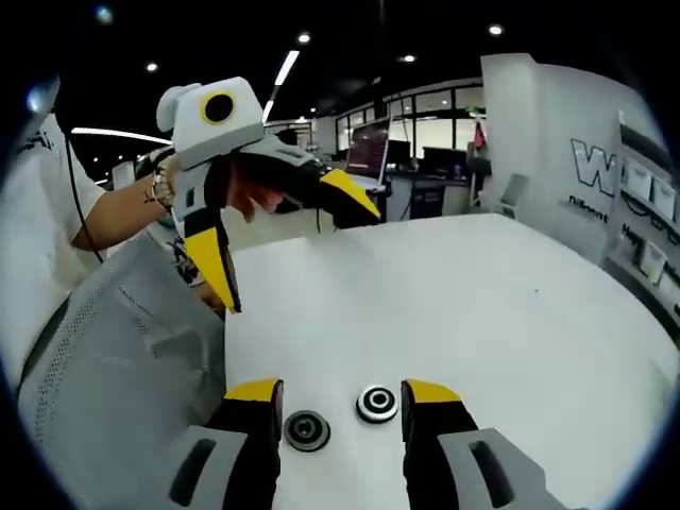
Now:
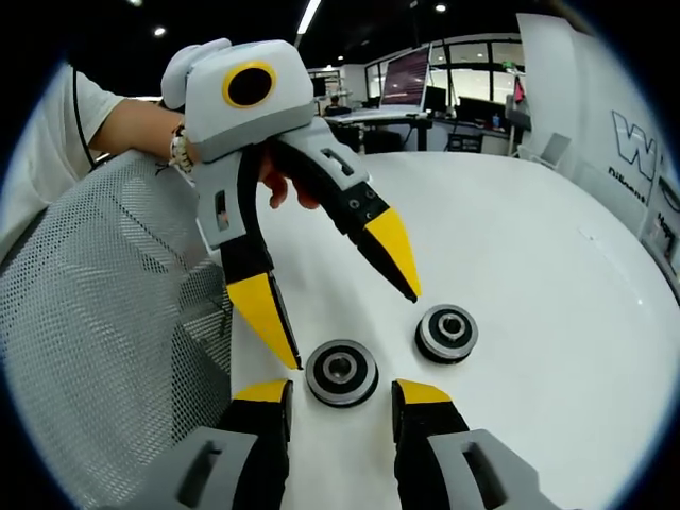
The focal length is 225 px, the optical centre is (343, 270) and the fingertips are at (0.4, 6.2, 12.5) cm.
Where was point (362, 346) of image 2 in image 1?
[319, 414]
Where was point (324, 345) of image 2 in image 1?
[294, 414]
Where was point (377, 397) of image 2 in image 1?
[332, 444]
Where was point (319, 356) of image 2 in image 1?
[291, 421]
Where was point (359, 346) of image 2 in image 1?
[316, 415]
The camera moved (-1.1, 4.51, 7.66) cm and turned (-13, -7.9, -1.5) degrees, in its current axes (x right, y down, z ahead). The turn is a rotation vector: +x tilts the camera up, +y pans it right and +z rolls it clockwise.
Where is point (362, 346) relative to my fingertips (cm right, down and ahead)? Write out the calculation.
In image 1: (319, 414)
Lens distortion: too large to triangulate
Estimated depth: about 13.3 cm
Right of the camera: about 1.2 cm
Down from the camera: about 4.7 cm
From the fingertips = (right, down, depth) - fingertips = (1.2, 4.7, 13.3) - (0.4, 6.2, 12.5) = (0.8, -1.5, 0.8) cm
Between the fingers? maybe
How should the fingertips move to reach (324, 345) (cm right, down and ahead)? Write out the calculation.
In image 1: (294, 414)
Lens distortion: too large to triangulate
Estimated depth: about 13.7 cm
Right of the camera: about -1.2 cm
Down from the camera: about 4.8 cm
From the fingertips = (right, down, depth) - fingertips = (-1.2, 4.8, 13.7) - (0.4, 6.2, 12.5) = (-1.6, -1.4, 1.2) cm
Between the fingers? maybe
